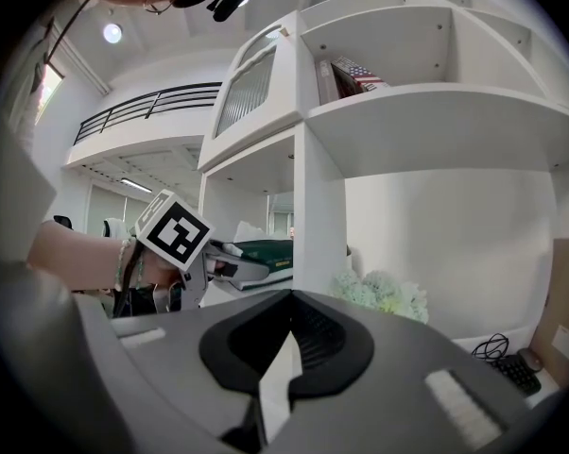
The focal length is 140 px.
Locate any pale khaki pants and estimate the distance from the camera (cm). No pale khaki pants in this image
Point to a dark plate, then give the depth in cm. Not found
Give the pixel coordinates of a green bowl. Not found
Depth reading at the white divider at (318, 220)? 18.2 centimetres
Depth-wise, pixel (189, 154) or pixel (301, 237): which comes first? Pixel (301, 237)
